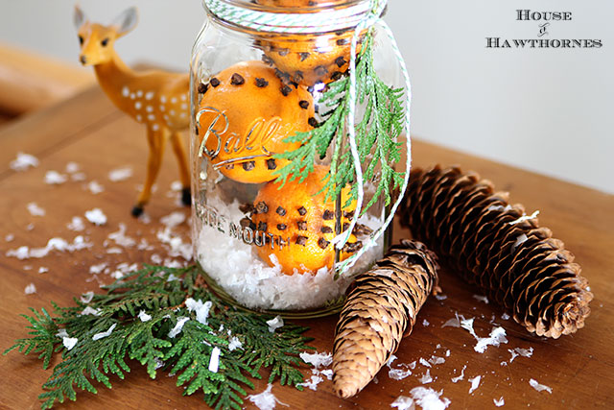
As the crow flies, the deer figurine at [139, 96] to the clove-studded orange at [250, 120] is 11.7 cm.
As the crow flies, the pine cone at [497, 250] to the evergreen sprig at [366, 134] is 8.9 cm.
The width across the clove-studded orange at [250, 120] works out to 5.2 cm.
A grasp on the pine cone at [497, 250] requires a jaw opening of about 4.3 cm.
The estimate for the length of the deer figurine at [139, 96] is 12.3 cm.
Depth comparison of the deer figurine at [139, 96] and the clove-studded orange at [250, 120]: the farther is the deer figurine.
